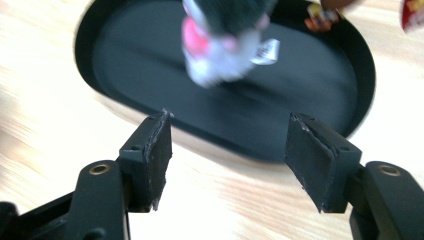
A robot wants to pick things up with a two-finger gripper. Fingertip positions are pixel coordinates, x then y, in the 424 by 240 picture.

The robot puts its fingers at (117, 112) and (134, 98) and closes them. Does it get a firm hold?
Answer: No

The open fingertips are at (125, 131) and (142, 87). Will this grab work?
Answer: Yes

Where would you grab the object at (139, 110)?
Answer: [[124, 117], [136, 95]]

